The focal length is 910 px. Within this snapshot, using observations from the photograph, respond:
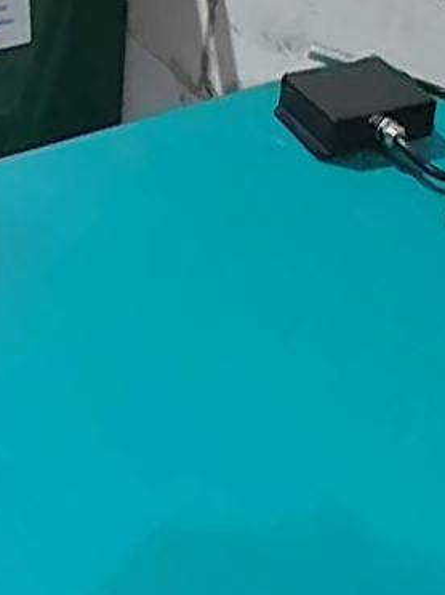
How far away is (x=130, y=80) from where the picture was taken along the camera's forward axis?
96.7 cm

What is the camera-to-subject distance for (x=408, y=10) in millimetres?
626

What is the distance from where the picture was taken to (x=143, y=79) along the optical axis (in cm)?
95.3

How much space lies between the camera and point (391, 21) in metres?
0.64

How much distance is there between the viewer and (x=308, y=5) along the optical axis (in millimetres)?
703

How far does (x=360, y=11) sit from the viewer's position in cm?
65.1

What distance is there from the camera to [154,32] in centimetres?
90.7

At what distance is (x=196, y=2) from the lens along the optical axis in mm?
826
